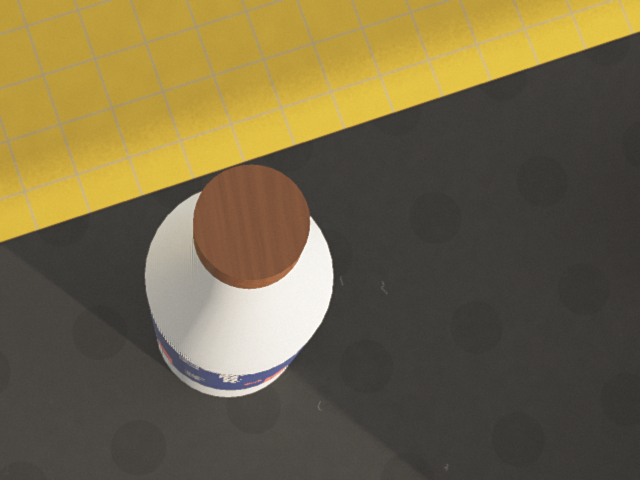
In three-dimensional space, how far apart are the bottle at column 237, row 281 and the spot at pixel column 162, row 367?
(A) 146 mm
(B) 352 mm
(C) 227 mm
(C)

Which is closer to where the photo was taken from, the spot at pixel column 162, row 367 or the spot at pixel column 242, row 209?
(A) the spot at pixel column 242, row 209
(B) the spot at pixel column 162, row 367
(A)

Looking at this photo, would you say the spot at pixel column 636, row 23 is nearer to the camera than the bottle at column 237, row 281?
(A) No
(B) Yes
(A)

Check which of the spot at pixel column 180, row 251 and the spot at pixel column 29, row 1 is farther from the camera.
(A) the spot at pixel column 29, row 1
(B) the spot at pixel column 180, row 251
(A)

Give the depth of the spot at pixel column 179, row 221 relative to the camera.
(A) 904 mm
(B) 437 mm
(B)

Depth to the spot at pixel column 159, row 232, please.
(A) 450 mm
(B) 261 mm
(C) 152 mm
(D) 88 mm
(A)

